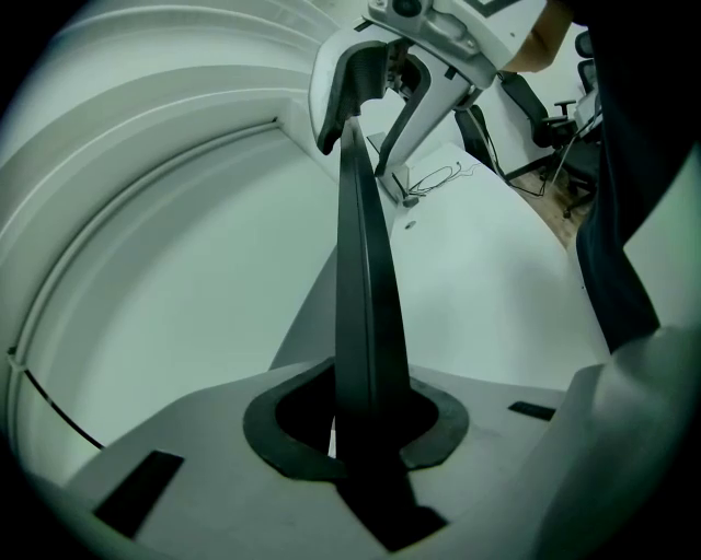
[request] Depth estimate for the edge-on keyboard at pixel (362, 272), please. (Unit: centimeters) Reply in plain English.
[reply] From the lens, the edge-on keyboard at pixel (362, 272) is about 8.5 cm away.
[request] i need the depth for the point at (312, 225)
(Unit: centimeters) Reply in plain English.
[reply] The point at (312, 225) has a depth from the camera of 81.1 cm.
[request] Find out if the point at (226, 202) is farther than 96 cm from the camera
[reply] No.
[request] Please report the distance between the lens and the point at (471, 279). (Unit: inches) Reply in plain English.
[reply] Relative to the camera, the point at (471, 279) sits at a depth of 14.7 in.
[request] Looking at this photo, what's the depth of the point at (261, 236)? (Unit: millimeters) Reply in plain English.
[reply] The point at (261, 236) has a depth from the camera of 606 mm.
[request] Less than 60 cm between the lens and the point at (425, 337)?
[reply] Yes.
